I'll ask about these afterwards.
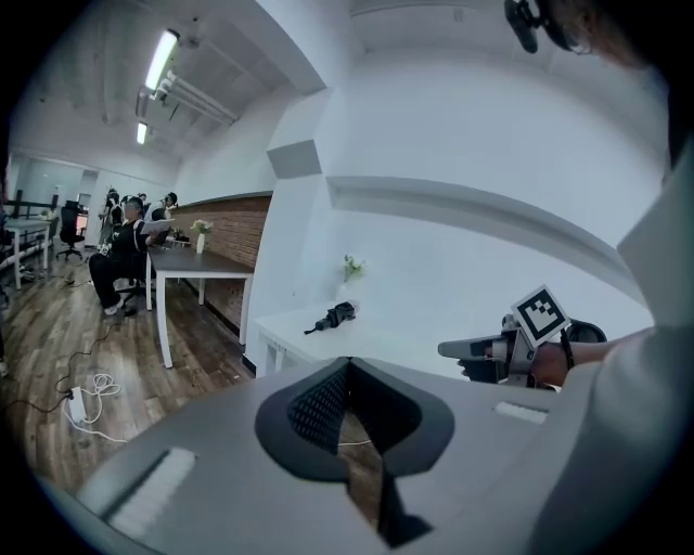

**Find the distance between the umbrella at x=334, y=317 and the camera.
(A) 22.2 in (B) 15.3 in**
A

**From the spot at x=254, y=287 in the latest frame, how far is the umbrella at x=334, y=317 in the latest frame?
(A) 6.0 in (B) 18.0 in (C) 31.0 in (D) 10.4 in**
C

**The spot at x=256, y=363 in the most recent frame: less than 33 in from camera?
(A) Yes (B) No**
B

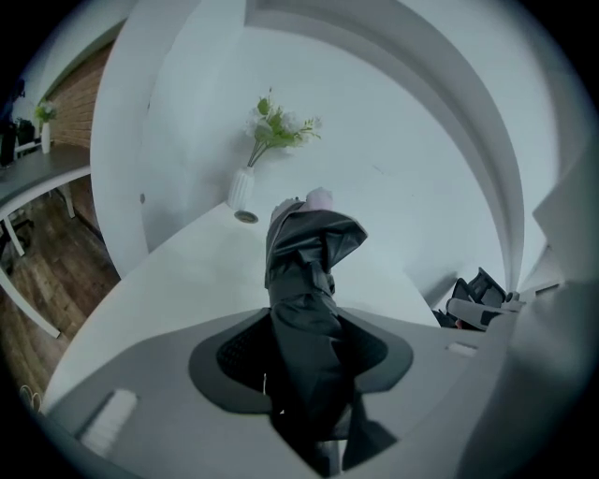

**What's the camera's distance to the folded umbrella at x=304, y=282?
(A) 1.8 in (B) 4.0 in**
B

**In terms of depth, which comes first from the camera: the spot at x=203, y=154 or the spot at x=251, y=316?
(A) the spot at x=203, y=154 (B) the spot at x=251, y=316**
B

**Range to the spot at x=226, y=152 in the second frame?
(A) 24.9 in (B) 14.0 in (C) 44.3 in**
B

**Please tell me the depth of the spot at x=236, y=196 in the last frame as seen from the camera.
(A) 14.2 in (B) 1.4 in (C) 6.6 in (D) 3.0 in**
A

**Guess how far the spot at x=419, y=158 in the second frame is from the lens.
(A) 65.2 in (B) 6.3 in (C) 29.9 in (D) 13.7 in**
D

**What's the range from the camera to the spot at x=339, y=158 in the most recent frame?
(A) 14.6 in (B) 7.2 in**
A

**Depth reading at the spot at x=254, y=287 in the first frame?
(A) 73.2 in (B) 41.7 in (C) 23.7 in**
B

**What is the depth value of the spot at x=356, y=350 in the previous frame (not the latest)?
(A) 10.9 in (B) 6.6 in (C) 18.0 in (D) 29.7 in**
C

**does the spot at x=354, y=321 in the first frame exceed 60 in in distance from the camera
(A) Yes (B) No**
B

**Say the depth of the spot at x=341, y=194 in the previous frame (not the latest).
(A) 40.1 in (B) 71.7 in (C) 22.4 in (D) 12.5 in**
A

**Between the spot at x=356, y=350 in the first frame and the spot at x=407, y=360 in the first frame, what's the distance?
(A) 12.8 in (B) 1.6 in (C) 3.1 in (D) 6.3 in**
D

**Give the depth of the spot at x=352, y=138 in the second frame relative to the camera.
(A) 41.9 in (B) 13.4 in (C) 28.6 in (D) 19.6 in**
B

